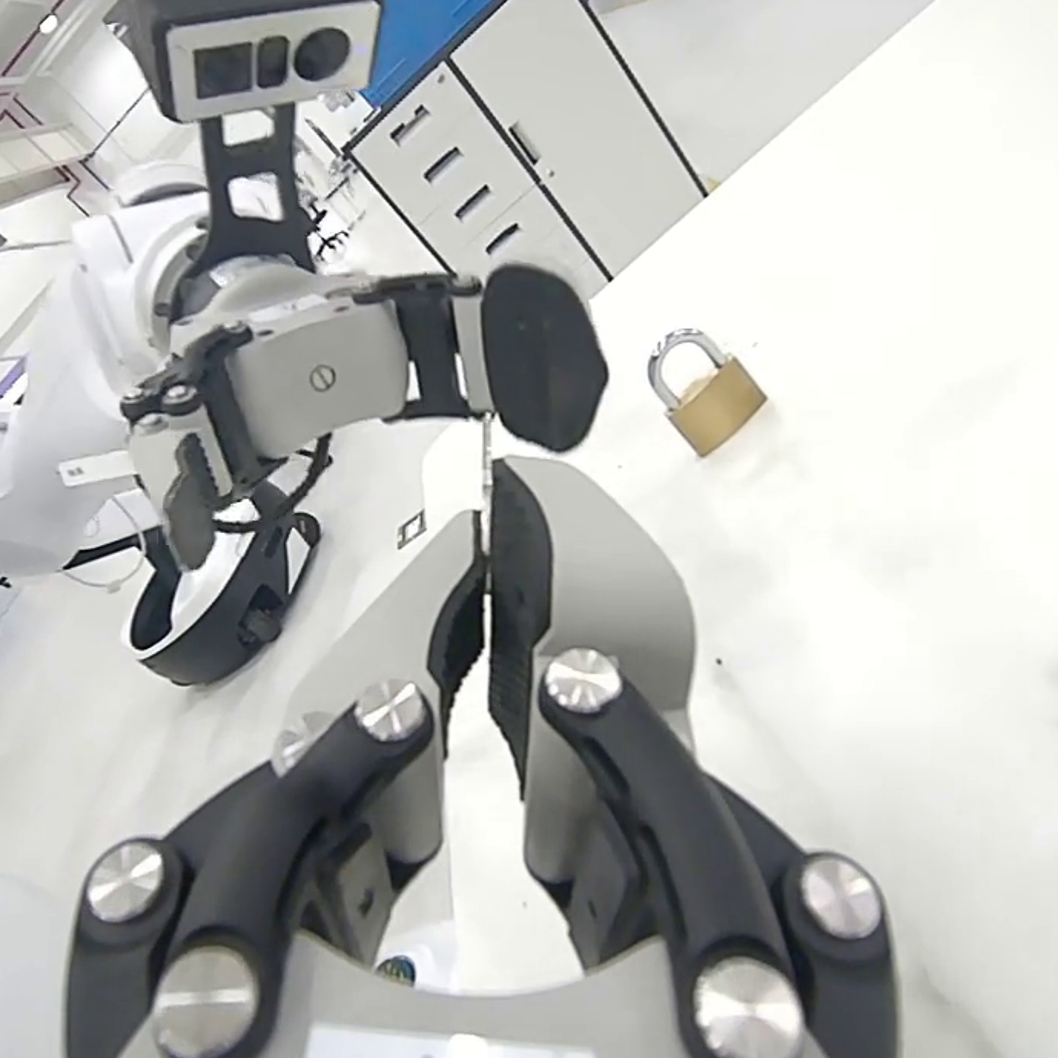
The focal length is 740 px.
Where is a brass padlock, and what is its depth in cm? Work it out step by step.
Position in the image: (722, 401)
Edge pixels: (668, 411), (732, 360)
Span in the image = √((732 − 668)² + (411 − 360)²) = 82 px
Actual span ≈ 3.7 cm
Distance = focal length × actual span ÷ span in the image = 740 × 3.7 ÷ 82 = 33.4 cm
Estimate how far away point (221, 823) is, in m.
0.076
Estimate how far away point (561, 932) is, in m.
0.254
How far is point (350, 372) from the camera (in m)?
0.227
